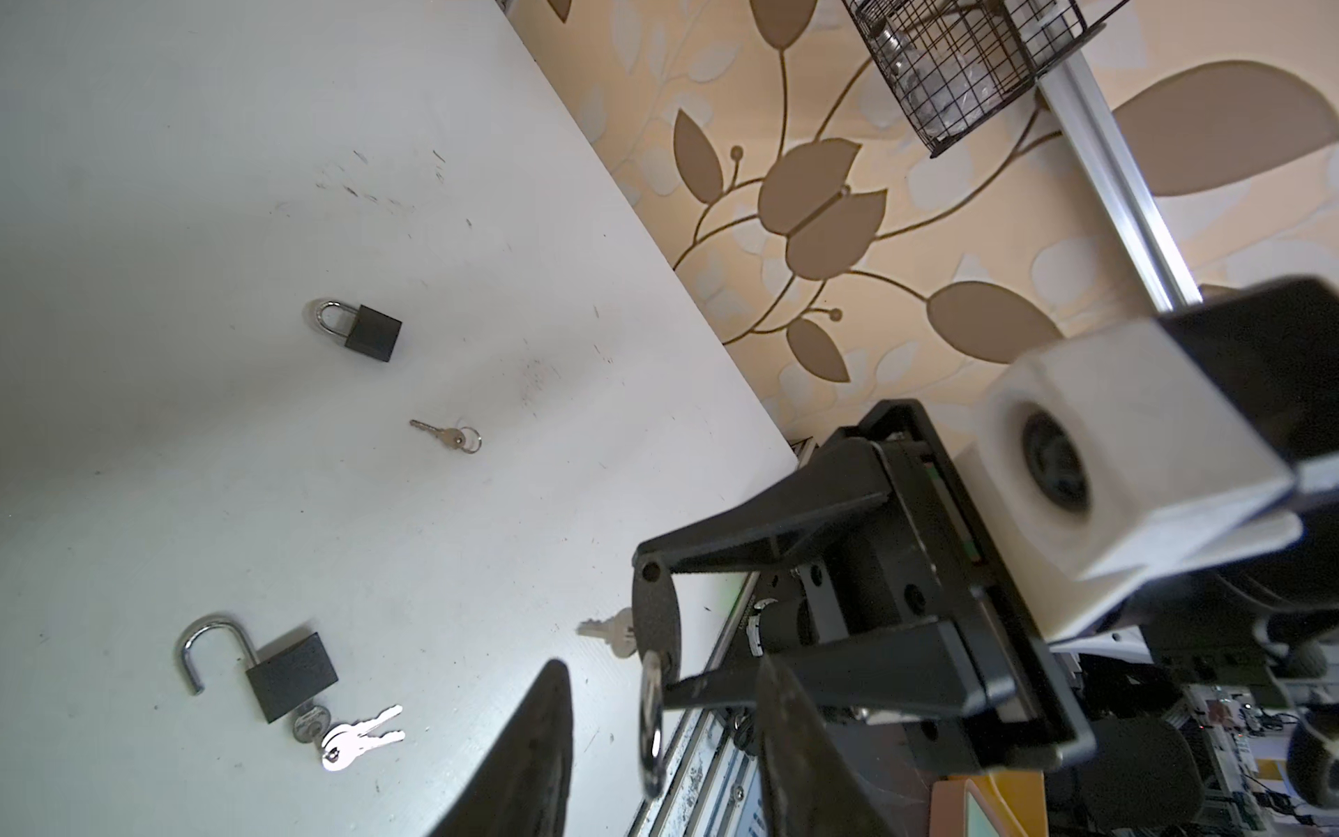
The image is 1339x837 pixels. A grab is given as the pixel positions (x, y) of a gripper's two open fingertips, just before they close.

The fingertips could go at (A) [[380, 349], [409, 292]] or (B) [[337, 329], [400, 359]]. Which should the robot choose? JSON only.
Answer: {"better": "B", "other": "finger_hits_object"}

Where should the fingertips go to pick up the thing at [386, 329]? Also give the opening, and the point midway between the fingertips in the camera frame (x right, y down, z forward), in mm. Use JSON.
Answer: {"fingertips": [[349, 363], [375, 304]], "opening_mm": 51, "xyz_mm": [-220, -57, 336]}

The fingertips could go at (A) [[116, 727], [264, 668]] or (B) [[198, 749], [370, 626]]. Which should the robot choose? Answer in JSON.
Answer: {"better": "B", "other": "finger_hits_object"}

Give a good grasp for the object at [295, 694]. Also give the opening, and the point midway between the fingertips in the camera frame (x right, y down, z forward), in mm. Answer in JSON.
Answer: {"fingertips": [[234, 732], [354, 659]], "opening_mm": 54, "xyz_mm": [-199, 139, 251]}

